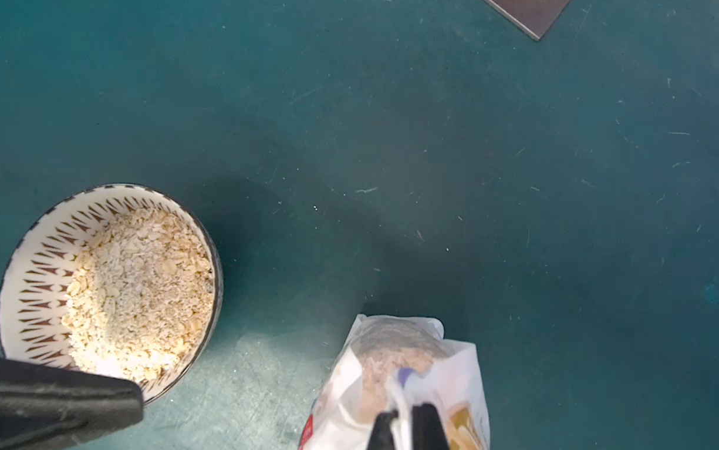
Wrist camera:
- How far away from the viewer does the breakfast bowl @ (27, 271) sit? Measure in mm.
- 234 mm.
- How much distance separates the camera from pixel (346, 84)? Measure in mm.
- 298 mm.
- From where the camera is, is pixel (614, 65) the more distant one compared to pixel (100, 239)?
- Yes.
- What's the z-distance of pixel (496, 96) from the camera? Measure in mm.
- 292 mm.
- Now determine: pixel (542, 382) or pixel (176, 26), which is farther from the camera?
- Pixel (176, 26).
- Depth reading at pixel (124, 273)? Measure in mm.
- 242 mm.
